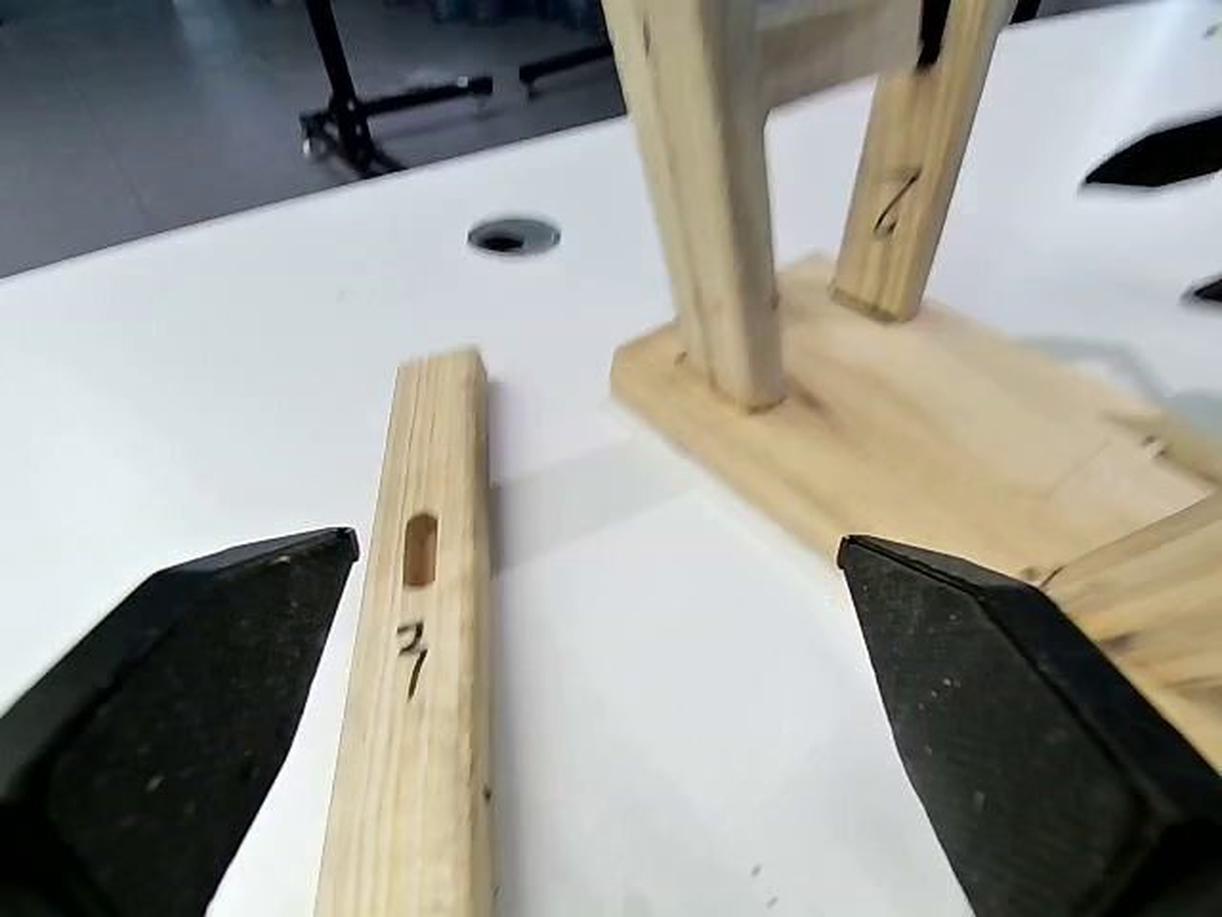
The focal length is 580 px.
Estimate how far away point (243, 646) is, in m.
0.069
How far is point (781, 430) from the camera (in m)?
0.219
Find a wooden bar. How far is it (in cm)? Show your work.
Position in the image: (923, 113)
Edge pixels: (867, 134), (960, 163)
Size in the image = √((960 − 867)² + (163 − 134)²) = 97 px
Real size ≈ 3.8 cm
Depth = focal length × real size / size in the image = 580 × 3.8 / 97 = 22.7 cm
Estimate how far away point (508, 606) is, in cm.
19.7
